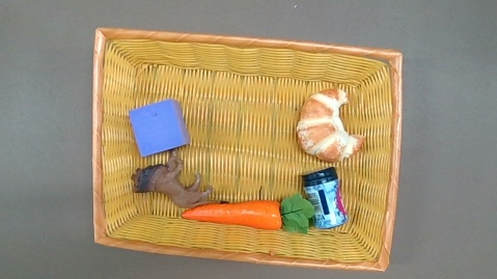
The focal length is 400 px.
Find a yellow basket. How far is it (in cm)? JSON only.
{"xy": [241, 88], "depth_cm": 56.8}
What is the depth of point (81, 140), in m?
0.588
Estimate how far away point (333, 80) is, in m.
0.555
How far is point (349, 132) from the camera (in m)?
0.563
